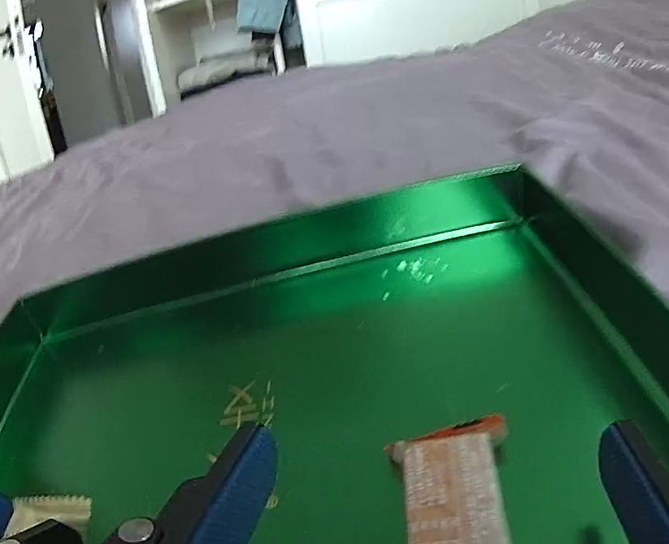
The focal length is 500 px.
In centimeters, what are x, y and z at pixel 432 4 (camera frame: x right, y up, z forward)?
(24.3, 76.5, 126.6)

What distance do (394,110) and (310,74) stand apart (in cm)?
48.1

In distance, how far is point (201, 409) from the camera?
0.184 meters

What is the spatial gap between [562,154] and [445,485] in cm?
21.2

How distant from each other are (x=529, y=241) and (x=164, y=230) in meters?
0.229

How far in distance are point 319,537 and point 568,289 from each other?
136mm

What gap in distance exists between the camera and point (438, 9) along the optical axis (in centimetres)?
127.3

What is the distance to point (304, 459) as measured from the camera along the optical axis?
0.498 feet

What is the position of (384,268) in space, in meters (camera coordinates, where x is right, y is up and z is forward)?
(0.023, 0.002, 0.236)

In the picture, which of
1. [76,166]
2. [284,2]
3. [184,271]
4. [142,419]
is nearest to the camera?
[142,419]

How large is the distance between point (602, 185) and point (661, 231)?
4.9cm

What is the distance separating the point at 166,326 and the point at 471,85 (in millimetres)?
416

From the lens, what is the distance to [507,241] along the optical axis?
229 millimetres

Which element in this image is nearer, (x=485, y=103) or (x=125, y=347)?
(x=125, y=347)

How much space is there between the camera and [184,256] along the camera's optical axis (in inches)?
9.69

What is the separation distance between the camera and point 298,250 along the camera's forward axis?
9.73 inches

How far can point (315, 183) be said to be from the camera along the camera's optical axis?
0.316 metres

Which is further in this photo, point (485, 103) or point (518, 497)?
point (485, 103)

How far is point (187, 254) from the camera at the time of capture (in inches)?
9.67

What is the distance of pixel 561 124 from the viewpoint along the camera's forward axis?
294 mm

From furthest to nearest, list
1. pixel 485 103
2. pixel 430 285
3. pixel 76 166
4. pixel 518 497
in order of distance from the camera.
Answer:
pixel 76 166 → pixel 485 103 → pixel 430 285 → pixel 518 497

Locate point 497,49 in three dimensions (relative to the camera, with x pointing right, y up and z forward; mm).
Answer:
(252, 372, 737)

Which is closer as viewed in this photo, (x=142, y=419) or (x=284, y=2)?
(x=142, y=419)
